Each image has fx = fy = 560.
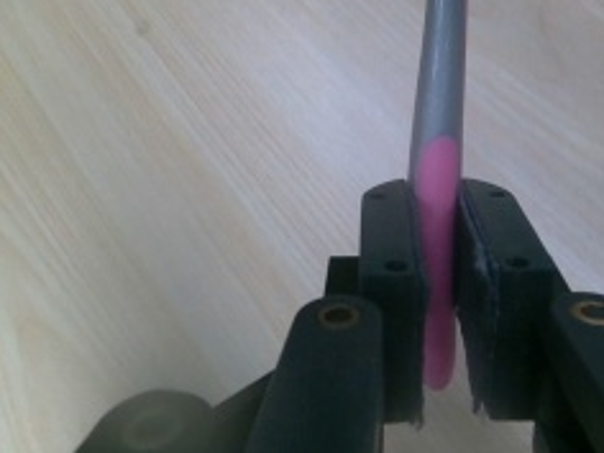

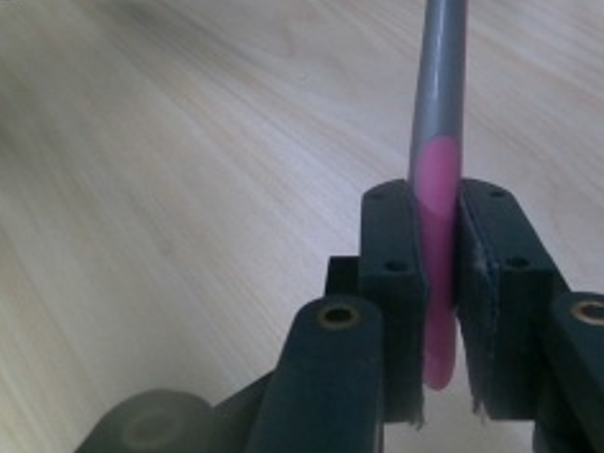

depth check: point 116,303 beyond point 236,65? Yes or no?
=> no
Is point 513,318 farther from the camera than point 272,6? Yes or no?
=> no
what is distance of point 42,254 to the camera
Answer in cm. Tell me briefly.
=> I'd estimate 22 centimeters.
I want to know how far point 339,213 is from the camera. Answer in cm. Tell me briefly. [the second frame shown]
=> Its depth is about 19 centimeters.
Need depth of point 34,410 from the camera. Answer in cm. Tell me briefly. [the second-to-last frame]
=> 17 centimeters from the camera.
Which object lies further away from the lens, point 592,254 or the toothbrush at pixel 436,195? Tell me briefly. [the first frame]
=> Point 592,254 is further away.
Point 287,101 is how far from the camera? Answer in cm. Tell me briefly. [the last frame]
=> It's roughly 22 centimeters from the lens.
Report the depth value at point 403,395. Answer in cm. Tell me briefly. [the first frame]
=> Point 403,395 sits about 8 centimeters away.
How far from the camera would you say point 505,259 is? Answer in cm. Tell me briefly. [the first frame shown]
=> Looks like 7 centimeters.
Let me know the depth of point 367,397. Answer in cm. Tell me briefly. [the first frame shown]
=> It's roughly 6 centimeters from the lens.
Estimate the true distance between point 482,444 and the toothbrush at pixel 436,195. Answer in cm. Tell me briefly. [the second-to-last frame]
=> Roughly 7 centimeters.
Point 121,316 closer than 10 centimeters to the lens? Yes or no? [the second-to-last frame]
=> no
